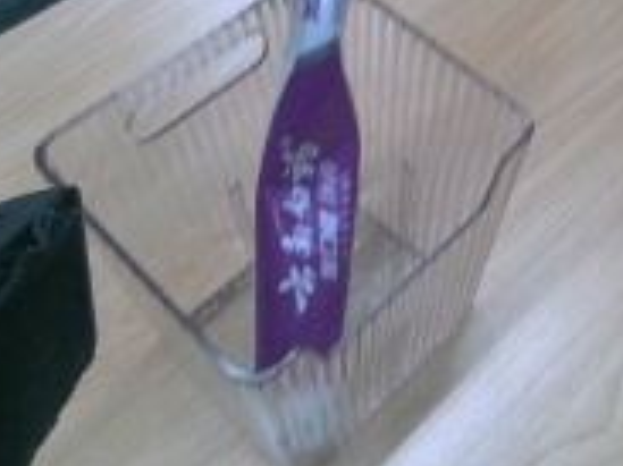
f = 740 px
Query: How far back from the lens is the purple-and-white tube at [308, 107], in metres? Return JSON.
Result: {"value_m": 0.213}
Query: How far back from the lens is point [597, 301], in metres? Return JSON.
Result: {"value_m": 0.289}
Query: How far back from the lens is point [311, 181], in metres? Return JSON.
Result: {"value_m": 0.226}
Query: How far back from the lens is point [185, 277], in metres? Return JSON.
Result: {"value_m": 0.282}
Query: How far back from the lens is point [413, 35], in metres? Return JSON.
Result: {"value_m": 0.219}
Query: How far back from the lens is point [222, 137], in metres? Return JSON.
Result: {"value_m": 0.249}
